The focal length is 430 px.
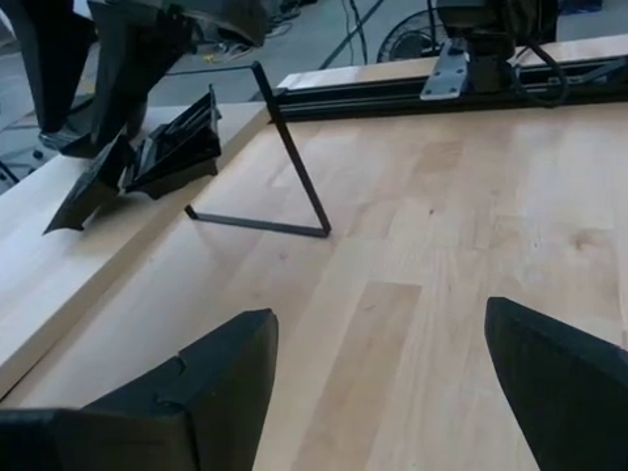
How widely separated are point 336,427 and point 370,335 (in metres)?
0.074

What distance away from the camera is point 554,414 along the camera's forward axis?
7.4 centimetres

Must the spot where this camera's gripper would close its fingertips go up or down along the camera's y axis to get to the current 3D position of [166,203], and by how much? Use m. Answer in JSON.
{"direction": "up", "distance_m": 0.040}

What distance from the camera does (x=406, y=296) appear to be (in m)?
0.344

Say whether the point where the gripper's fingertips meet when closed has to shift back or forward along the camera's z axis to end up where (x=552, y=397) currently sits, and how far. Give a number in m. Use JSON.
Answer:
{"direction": "back", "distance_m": 0.034}

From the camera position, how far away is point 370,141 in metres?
0.542

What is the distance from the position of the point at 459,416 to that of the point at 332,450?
8.4 cm

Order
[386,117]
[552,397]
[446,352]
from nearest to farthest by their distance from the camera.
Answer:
[552,397] < [446,352] < [386,117]

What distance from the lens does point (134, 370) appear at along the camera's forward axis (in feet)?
1.249

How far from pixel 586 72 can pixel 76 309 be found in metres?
0.572

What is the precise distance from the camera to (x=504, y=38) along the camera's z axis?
0.469 m

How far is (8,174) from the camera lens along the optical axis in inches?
117.61

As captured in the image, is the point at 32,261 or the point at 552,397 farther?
the point at 32,261

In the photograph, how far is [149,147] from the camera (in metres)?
0.286

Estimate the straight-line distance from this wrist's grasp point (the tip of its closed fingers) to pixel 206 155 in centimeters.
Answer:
19.2

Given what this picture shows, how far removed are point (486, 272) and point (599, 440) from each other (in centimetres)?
28.8

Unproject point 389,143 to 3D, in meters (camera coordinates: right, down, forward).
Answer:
(0.095, -0.115, 0.526)

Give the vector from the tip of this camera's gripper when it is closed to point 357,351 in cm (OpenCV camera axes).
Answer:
(1.7, 6.8, 21.2)

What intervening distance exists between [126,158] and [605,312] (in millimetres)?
337

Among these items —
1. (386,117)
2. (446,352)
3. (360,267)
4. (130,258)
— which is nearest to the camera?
(130,258)

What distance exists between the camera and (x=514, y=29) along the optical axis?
0.454 metres

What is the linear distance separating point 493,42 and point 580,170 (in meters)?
0.191

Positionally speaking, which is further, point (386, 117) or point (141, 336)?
point (386, 117)

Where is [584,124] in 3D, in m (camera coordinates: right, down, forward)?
(0.289, -0.118, 0.435)

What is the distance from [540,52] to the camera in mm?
453

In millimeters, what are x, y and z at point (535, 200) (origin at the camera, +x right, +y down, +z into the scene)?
(203, -32, 375)

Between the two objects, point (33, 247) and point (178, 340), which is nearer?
point (33, 247)
